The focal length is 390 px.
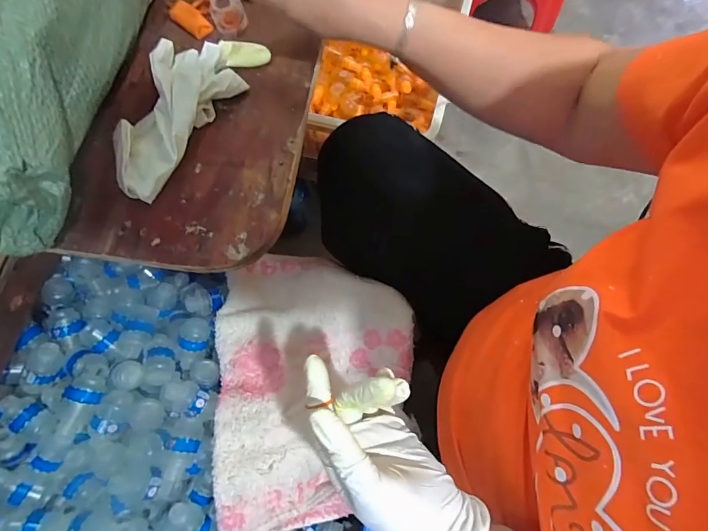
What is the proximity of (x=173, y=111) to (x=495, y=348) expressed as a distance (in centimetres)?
35.2

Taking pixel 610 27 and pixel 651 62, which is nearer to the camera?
pixel 651 62

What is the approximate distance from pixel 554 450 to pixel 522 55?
303 millimetres

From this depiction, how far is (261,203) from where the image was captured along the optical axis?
32.6 cm

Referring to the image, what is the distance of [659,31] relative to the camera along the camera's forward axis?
1.23m

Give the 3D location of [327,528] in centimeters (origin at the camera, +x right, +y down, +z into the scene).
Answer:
(-2.8, 28.1, 41.4)

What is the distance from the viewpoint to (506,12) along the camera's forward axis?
1.20 metres

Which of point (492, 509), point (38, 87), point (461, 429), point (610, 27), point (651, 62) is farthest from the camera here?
point (610, 27)

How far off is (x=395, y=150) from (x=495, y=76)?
13.0 centimetres

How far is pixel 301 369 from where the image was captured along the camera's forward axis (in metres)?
0.42

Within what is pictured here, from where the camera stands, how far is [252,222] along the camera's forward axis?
321 mm

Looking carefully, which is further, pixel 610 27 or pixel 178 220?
pixel 610 27

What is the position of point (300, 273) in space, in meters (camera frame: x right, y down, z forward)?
(-0.065, 0.009, 0.464)

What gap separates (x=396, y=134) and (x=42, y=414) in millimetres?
470

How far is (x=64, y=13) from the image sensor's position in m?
0.25

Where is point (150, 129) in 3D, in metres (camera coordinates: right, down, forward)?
(-0.178, -0.118, 0.338)

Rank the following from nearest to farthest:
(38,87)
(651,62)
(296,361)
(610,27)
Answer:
(38,87) → (651,62) → (296,361) → (610,27)

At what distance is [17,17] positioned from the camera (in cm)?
23.1

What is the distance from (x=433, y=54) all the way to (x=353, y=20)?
73 mm

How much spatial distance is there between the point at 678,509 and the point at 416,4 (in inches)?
14.12

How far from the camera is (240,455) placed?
376 millimetres

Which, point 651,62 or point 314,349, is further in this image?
point 314,349

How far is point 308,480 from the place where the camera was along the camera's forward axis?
0.39m
